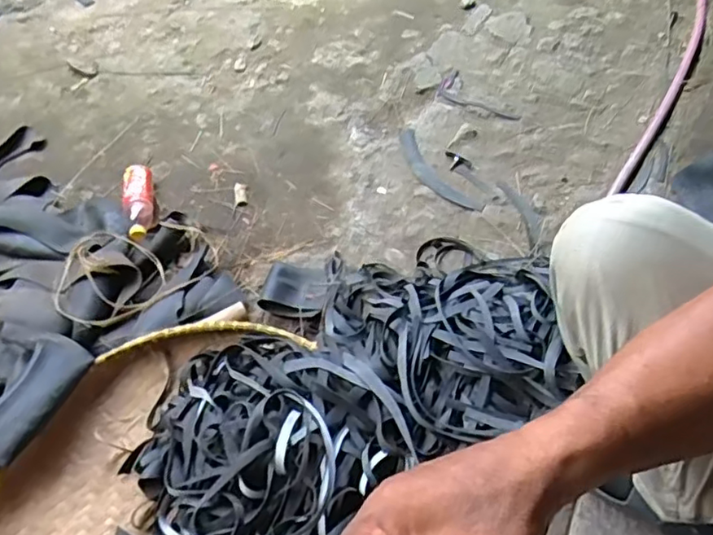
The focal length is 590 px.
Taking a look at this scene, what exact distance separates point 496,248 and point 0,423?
2.531 feet

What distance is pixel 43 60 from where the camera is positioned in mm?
1441

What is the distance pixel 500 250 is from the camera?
1.032 meters

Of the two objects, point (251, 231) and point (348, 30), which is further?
point (348, 30)

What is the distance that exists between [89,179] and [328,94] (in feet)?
1.759

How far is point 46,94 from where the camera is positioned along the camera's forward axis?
4.597 ft

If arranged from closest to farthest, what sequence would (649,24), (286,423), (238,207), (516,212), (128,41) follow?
1. (286,423)
2. (516,212)
3. (238,207)
4. (649,24)
5. (128,41)

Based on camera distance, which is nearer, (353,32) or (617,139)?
(617,139)

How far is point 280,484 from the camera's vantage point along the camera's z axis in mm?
774

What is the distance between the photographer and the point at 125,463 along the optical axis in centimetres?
85.6

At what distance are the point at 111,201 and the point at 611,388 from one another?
42.52 inches

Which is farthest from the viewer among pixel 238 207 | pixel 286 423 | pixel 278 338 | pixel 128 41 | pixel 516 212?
pixel 128 41

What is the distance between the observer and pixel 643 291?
0.414m

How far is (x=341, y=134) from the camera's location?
1249mm

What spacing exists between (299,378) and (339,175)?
0.511 m

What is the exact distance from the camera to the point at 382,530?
301 millimetres

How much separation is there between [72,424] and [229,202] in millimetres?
504

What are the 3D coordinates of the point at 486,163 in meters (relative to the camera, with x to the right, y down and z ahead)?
(0.258, -0.207, 1.137)

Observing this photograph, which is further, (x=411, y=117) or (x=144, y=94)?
(x=144, y=94)

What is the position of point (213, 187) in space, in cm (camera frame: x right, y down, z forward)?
(-29.0, -16.5, 122.2)

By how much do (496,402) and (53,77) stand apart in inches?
49.56

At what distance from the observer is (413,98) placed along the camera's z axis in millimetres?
1255

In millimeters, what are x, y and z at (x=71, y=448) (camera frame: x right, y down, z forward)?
(-387, 245, 854)
